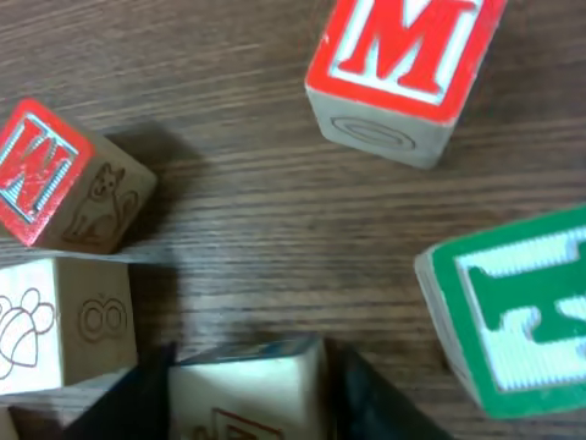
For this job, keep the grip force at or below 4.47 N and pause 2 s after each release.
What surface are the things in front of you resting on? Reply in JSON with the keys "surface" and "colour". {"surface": "wood-grain surface", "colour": "brown"}
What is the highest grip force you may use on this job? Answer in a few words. 4.47 N
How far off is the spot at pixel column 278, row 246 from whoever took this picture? 10.9 centimeters
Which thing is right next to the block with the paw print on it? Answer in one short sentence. A block with a red-bordered letter and a cat drawing is next to it.
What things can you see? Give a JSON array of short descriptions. ["block with a red M", "block with a red-bordered letter and a cat drawing", "pale block with a paw print", "block with a green face and a white letter", "blurry pale block at the bottom edge, between dark gripper parts"]
